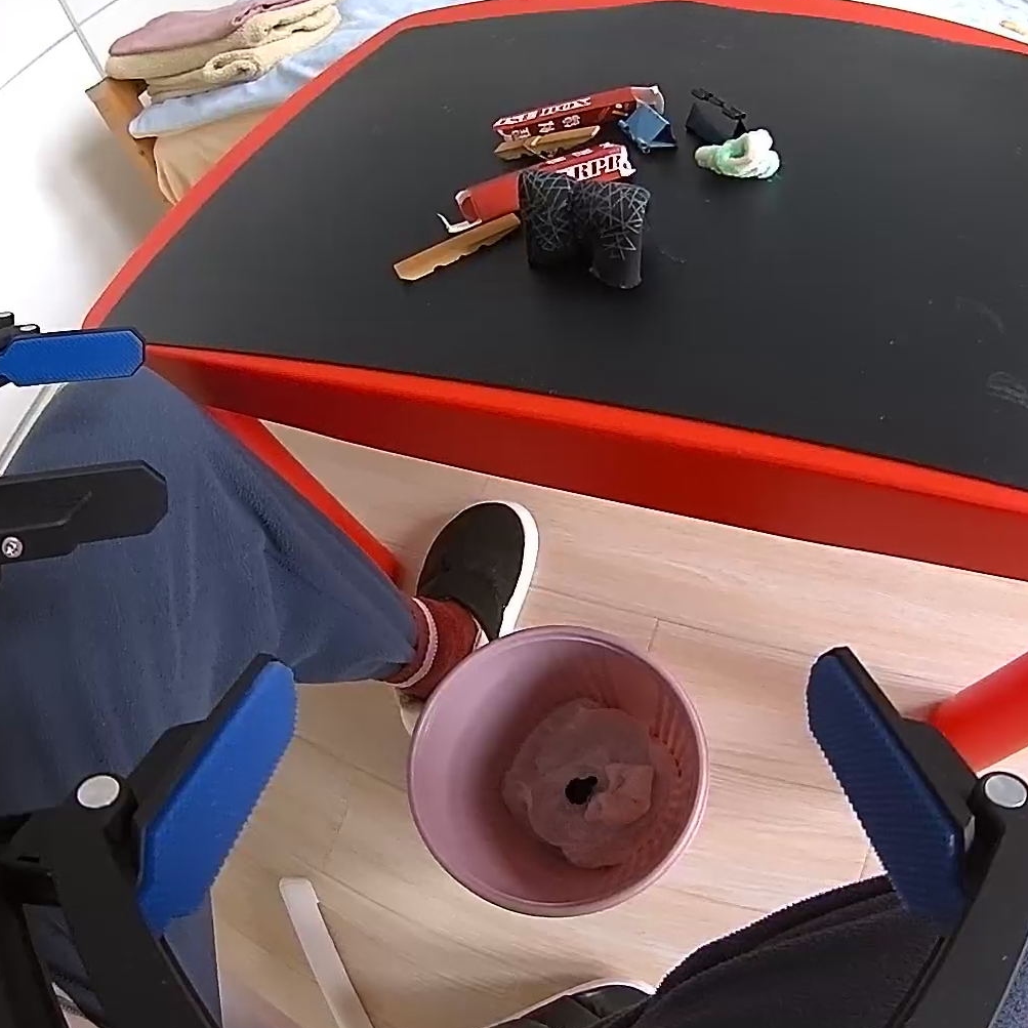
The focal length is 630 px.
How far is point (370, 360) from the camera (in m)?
0.244
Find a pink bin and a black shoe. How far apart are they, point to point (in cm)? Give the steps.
Pink bin: at (487, 706), depth ~ 49.1 cm
Black shoe: at (482, 558), depth ~ 66.7 cm
Gap across the image ~ 10.5 cm
Depth gap = 66.7 - 49.1 = 17.6 cm
Total distance = sqrt(gap across the image**2 + depth gap**2) = sqrt(10.5**2 + 17.6**2) = 20.5 cm
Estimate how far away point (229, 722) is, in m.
0.085
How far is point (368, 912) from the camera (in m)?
0.530
